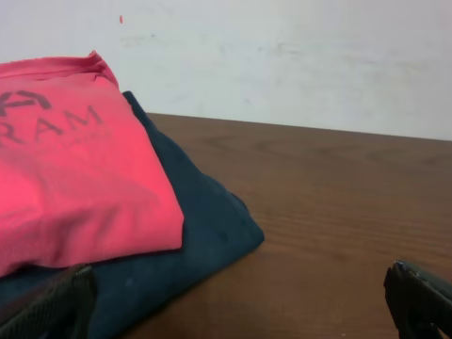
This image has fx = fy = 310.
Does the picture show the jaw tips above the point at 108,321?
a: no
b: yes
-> b
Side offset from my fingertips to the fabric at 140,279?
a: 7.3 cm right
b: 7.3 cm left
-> b
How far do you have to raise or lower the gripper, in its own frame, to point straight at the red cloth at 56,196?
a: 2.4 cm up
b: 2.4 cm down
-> b
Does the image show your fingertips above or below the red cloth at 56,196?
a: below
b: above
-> a
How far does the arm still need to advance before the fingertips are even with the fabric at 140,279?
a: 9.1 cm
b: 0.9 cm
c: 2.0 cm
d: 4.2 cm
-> a
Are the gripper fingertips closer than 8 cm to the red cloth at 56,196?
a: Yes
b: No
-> b
